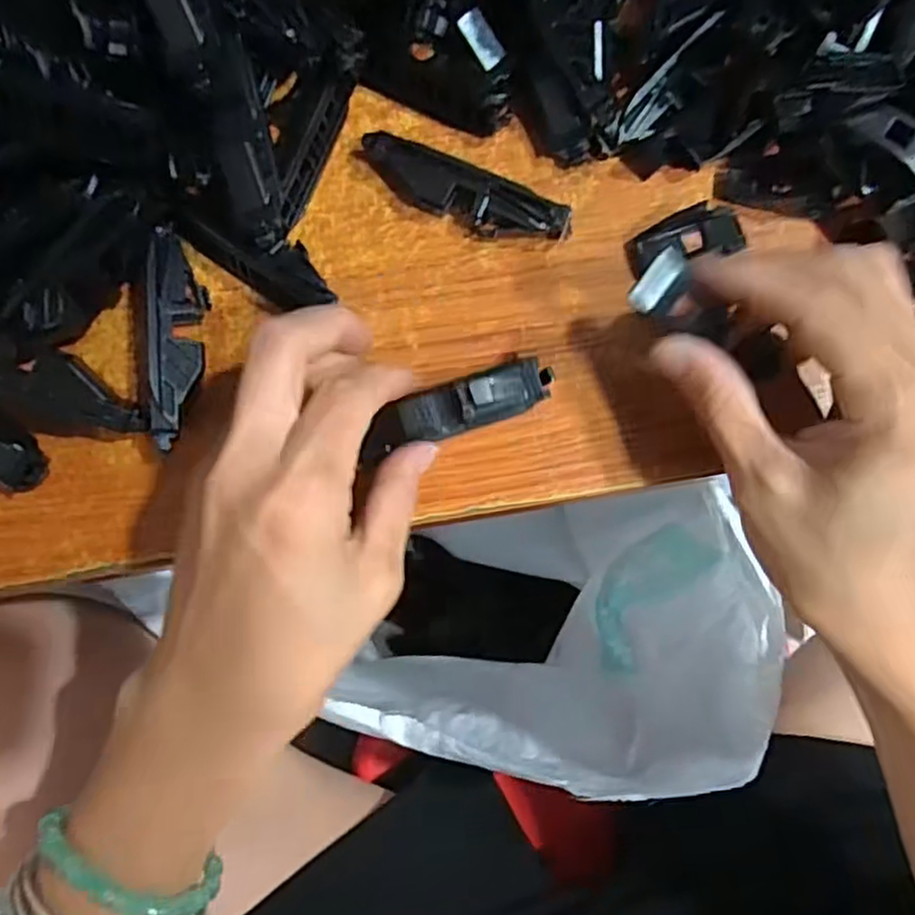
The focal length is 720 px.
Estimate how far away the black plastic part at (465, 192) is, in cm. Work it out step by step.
Edges: (359, 149), (565, 236)
Actual size ≈ 8.2 cm
Apparent size = √((565 - 359)² + (236 - 149)²) = 224 px
Distance = focal length · actual size / apparent size = 720 · 8.2 / 224 = 26.4 cm
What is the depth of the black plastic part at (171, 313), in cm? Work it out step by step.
Edges: (168, 228), (168, 452)
Actual size ≈ 7.8 cm
Apparent size = 452 - 228 = 224 px
Distance = focal length · actual size / apparent size = 720 · 7.8 / 224 = 25.1 cm
